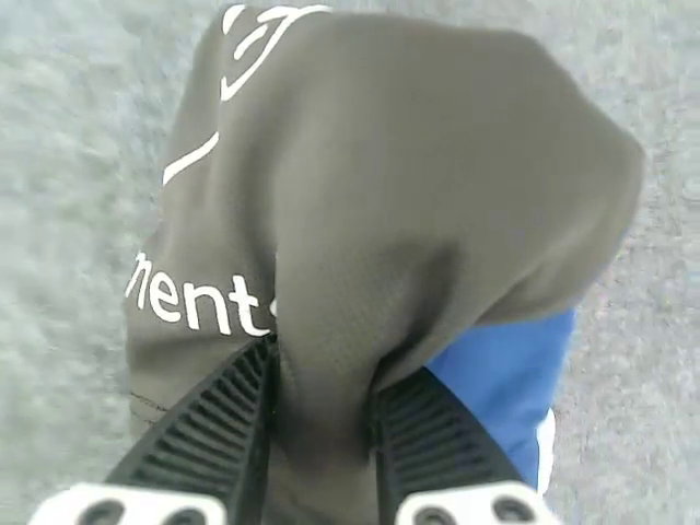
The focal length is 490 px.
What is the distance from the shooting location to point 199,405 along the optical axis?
9.9cm

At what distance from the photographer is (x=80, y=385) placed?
0.23 metres

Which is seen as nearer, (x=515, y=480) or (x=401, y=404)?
(x=515, y=480)

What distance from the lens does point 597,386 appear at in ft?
1.01

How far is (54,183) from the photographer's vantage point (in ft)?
0.75

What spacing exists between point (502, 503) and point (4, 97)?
0.854 feet

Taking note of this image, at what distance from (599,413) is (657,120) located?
0.19 metres

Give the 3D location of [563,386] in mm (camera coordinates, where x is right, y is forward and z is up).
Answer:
(123, 300, -75)

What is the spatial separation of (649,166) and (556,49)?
0.10 metres

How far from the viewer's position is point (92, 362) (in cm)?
23.0

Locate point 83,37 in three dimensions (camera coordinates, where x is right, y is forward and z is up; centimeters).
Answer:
(-13.0, 23.2, 10.6)

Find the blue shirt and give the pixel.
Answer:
(510,383)

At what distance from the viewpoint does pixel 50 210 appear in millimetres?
227

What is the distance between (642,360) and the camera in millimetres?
316

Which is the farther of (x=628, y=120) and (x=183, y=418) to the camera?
(x=628, y=120)

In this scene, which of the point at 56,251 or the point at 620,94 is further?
the point at 620,94

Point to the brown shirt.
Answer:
[416,176]

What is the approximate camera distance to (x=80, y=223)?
230 mm

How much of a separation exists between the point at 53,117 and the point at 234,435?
8.08 inches
